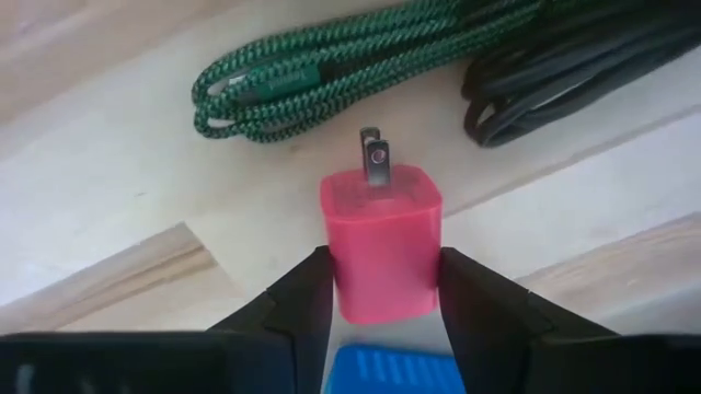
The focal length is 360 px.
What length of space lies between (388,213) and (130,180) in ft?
0.301

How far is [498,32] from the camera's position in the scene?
0.094m

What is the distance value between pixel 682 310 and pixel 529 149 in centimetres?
12.3

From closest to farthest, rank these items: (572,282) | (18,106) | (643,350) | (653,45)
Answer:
(643,350), (653,45), (18,106), (572,282)

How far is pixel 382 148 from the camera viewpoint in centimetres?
9.3

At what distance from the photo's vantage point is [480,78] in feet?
0.314

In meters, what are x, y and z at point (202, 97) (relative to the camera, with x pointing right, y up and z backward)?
(-0.040, 0.028, -0.096)

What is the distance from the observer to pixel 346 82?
0.096 metres

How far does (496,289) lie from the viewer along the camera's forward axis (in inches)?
3.01

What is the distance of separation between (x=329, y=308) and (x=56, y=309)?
0.131m

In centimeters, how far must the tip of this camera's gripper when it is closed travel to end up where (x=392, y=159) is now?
3.6

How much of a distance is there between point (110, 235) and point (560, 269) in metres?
0.181

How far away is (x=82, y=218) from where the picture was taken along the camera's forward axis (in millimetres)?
128

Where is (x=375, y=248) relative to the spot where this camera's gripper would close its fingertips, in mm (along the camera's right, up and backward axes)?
(-4, 6, 15)

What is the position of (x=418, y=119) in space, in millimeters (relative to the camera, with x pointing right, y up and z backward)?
(22, 27, -117)

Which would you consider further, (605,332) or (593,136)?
(593,136)

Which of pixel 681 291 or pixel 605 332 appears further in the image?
pixel 681 291

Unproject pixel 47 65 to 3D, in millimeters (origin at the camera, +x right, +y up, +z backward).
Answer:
(-90, 40, -104)

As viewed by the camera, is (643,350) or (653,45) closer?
(643,350)

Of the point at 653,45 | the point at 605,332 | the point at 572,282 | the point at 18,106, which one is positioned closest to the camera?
the point at 605,332

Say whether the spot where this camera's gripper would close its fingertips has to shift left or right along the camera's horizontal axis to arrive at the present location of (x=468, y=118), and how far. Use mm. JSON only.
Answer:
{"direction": "right", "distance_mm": 23}

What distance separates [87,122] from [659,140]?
19.4 cm

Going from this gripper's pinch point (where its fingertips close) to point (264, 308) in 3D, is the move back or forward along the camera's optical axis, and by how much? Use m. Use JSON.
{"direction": "back", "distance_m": 0.042}

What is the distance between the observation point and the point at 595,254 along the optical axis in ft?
0.484

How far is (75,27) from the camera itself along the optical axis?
10.0 cm

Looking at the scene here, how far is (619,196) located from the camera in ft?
0.443
